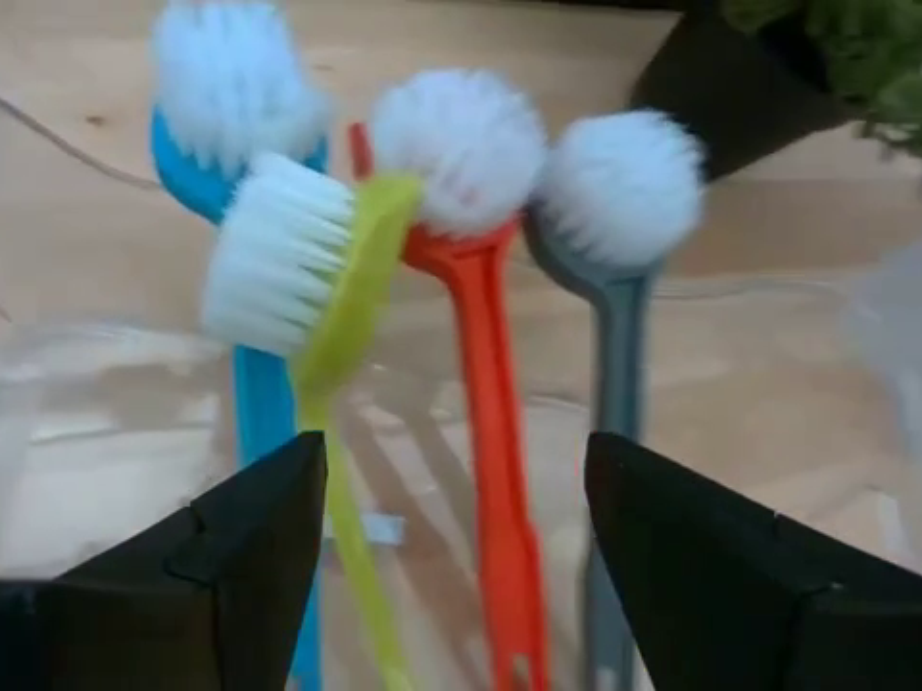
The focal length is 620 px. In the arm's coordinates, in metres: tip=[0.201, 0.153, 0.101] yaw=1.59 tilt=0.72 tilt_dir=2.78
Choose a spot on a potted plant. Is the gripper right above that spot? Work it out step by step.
Potted plant: pixel (769, 70)
Spot straight below the gripper: (305, 507)
Gap right in the image ≈ 0.140 m
Gap up in the image ≈ 0.144 m
Image right, in the arm's axes = (cos(yaw), sin(yaw)) = (cos(1.59), sin(1.59)) = (-0.019, 1.000)
Image up, in the arm's axes = (-sin(yaw), cos(yaw)) = (-1.000, -0.019)
Move = gap right × image right + gap up × image up = 0.140 × (-0.019, 1.000) + 0.144 × (-1.000, -0.019) = (-0.147, 0.137) m
Goal = tip + move = (0.201, 0.153) + (-0.147, 0.137) = (0.054, 0.290) m
Length of the move = √((-0.147)² + 0.137²) = 0.201 m
Lined up (within 0.02 m)? 0.201 ≥ 0.02, so no
